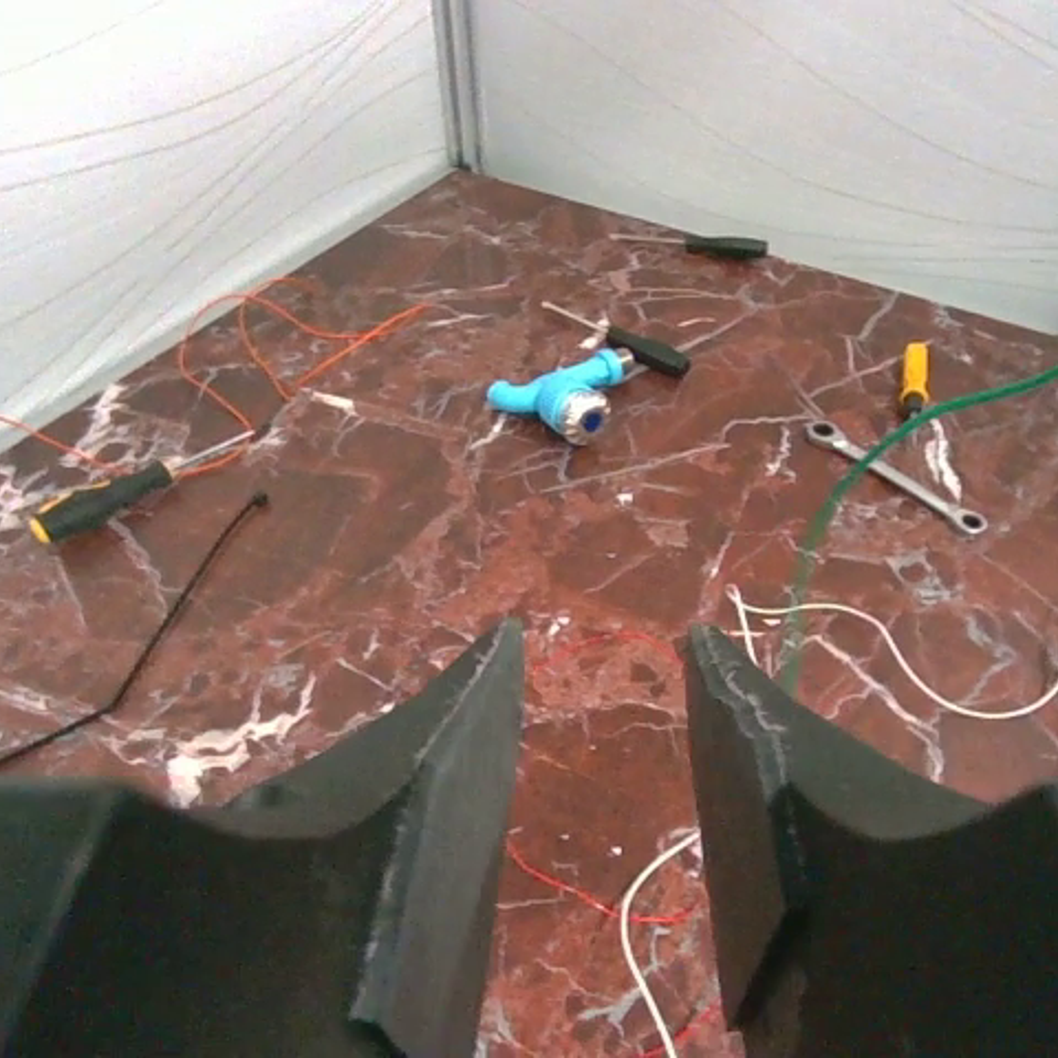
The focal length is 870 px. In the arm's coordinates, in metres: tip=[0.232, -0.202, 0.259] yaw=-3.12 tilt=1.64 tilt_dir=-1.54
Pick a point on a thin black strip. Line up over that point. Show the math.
Thin black strip: pixel (150, 646)
Where the gripper would land: (562, 1038)
Offset right in the picture ≈ -0.231 m
Offset up in the picture ≈ 0.187 m
Picture right, in the arm's axes = (cos(yaw), sin(yaw)) = (cos(-3.12), sin(-3.12)) = (-1.000, -0.022)
Picture up, in the arm's axes = (-sin(yaw), cos(yaw)) = (0.022, -1.000)
Move = offset right × picture right + offset up × picture up = -0.231 × (-1.000, -0.022) + 0.187 × (0.022, -1.000) = (0.235, -0.182) m
Goal = tip + move = (0.232, -0.202) + (0.235, -0.182) = (0.467, -0.384) m
Length of the move = √(0.235² + (-0.182)²) = 0.297 m
Lined up to begin with (within 0.02 m)? 0.297 ≥ 0.02, so no
